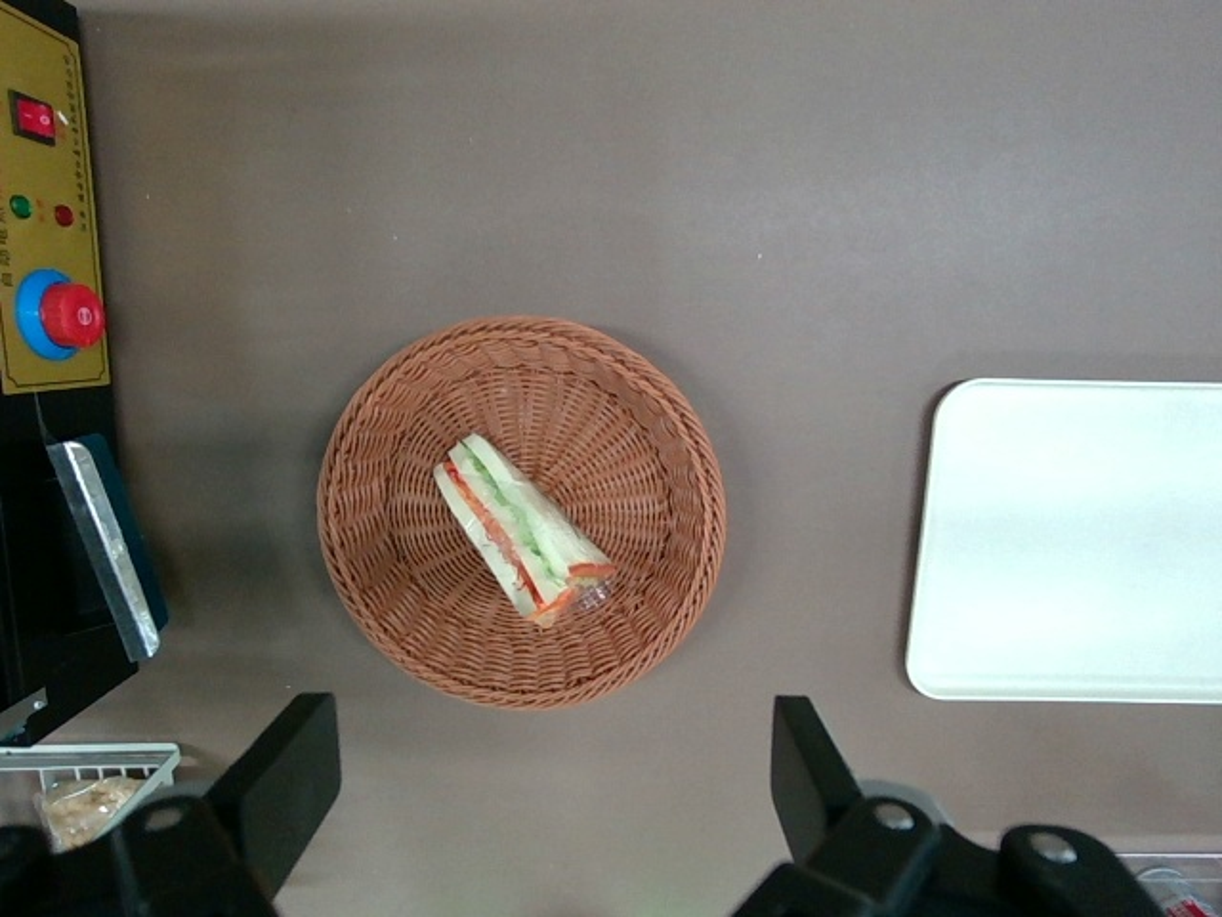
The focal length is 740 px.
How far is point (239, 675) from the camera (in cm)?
61.9
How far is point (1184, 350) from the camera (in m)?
0.553
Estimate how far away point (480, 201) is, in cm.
53.3
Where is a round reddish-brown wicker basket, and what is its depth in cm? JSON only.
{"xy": [380, 459], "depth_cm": 55.2}
